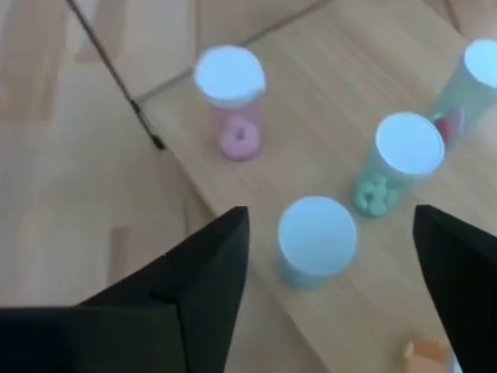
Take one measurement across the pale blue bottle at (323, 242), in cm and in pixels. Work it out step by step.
Physical span ~ 2.6 cm
Endpoints: (277, 242), (357, 242)
Span in pixels = 357 - 277 = 80 px
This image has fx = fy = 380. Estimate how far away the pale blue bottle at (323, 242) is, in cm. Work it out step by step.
Depth = focal length * physical span / span in pixels = 380 * 2.6 / 80 = 12.3 cm
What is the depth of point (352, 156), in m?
0.203
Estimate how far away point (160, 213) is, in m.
0.226
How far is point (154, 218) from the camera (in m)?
0.225
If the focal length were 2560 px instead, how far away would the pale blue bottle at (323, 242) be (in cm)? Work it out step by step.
Depth = focal length * physical span / span in pixels = 2560 * 2.6 / 80 = 83.2 cm
